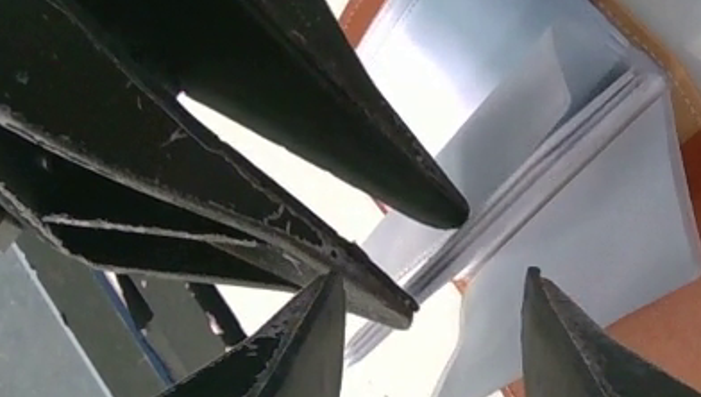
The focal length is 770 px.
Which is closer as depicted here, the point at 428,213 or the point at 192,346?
the point at 428,213

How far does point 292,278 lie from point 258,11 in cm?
5.7

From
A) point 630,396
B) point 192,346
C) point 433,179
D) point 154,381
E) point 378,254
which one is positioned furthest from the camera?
point 154,381

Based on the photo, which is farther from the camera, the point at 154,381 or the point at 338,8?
the point at 154,381

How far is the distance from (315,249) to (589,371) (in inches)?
2.81

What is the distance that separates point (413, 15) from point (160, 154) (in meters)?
0.12

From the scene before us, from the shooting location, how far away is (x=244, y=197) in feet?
0.47

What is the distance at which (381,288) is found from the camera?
0.532ft

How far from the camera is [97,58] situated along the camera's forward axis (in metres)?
0.12

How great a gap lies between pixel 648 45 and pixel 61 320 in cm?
36.4

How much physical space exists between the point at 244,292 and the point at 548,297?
224 millimetres

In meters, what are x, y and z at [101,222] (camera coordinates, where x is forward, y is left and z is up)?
(0.163, 0.050, -0.005)

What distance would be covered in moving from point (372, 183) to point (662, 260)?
0.08 meters

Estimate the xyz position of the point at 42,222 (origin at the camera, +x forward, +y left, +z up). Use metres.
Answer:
(0.163, 0.061, -0.005)

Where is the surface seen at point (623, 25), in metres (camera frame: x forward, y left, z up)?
(0.188, -0.069, 0.043)

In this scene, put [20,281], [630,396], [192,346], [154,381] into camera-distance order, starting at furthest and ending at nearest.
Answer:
1. [20,281]
2. [154,381]
3. [192,346]
4. [630,396]

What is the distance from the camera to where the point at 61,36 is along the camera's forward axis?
0.12 meters

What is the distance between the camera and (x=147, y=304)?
38.6cm

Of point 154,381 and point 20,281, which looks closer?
point 154,381

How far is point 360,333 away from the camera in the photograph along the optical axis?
0.925ft

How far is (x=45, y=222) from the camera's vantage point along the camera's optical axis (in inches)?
6.44

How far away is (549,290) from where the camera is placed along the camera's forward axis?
0.418 feet

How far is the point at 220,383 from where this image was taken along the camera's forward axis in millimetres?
93
